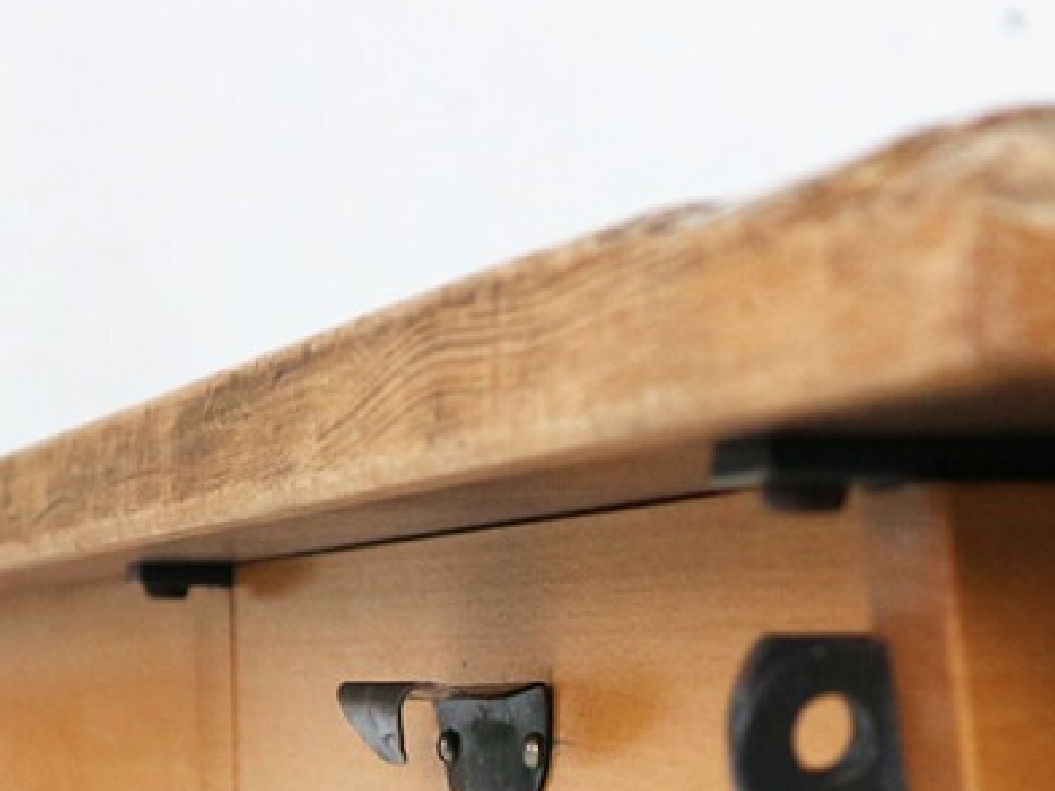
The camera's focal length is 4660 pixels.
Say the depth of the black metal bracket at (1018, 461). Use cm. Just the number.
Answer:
64.2
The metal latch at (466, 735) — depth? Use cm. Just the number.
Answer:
89.2
